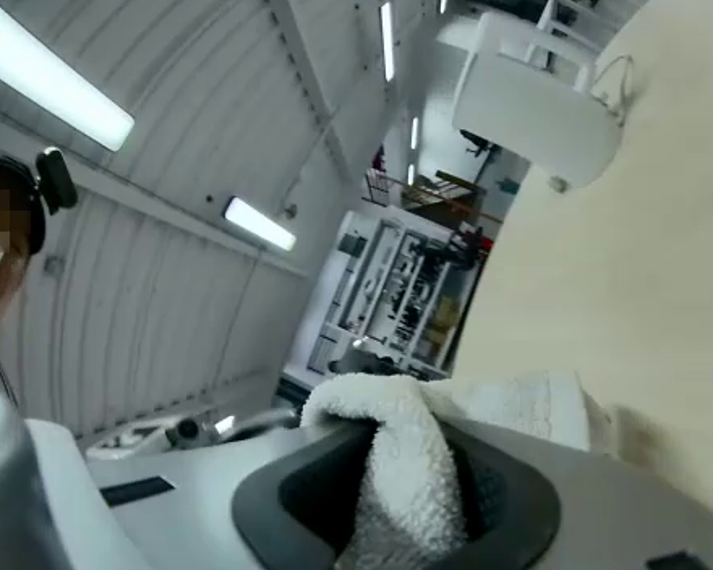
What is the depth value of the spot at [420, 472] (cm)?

7 cm

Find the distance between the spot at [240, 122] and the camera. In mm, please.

1961 mm

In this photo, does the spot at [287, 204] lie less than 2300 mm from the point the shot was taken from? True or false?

false

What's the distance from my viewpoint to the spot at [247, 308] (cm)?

310 cm

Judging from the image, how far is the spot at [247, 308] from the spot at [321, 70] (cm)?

293 cm

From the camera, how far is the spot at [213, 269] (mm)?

2406 mm

